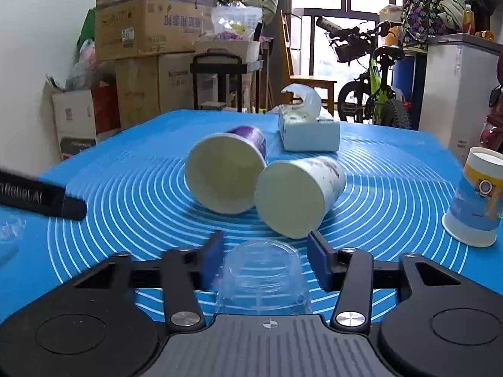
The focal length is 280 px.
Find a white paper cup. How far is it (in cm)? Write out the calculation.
Position in the image: (294, 194)
Endpoints: (265, 168), (327, 211)
Apparent size = sqrt((327 - 265)^2 + (211 - 168)^2) = 75 px
Actual size: about 6.4 cm
Depth = focal length * actual size / apparent size = 280 * 6.4 / 75 = 23.9 cm
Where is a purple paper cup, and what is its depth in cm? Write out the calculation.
Position in the image: (225, 164)
Endpoints: (225, 132), (225, 214)
Apparent size = 214 - 132 = 82 px
Actual size: about 8.1 cm
Depth = focal length * actual size / apparent size = 280 * 8.1 / 82 = 27.7 cm
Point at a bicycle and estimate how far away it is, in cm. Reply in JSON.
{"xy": [350, 44], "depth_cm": 137.7}
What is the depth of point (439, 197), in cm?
30.9
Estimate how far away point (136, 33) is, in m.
0.734
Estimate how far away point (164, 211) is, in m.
0.278
